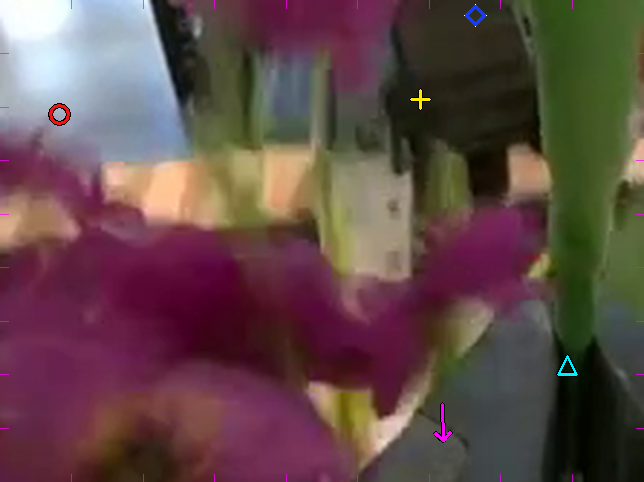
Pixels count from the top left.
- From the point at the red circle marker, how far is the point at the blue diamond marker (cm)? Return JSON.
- {"result_cm": 256.7}
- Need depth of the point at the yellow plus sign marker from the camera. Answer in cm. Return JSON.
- {"result_cm": 46.2}
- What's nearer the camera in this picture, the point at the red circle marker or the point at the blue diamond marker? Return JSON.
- {"result": "point at the blue diamond marker"}
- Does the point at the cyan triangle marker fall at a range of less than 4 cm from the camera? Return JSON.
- {"result": false}
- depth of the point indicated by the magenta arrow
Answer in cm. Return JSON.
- {"result_cm": 7.2}
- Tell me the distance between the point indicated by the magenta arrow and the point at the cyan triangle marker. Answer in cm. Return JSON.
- {"result_cm": 2.3}
